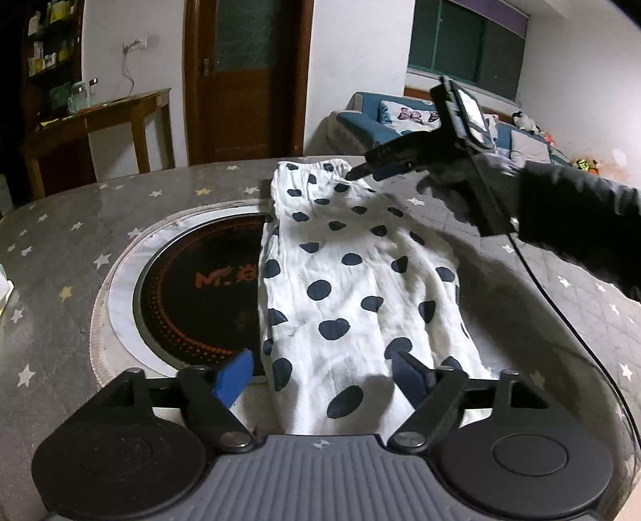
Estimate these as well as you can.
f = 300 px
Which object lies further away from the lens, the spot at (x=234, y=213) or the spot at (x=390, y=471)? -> spot at (x=234, y=213)
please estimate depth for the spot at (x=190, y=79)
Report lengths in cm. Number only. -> 155.7
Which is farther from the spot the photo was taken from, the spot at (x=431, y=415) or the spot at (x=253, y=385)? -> spot at (x=253, y=385)
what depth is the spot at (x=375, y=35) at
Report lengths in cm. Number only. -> 160.5
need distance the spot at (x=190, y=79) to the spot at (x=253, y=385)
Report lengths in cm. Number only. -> 218.7
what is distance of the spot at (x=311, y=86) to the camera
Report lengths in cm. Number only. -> 181.7
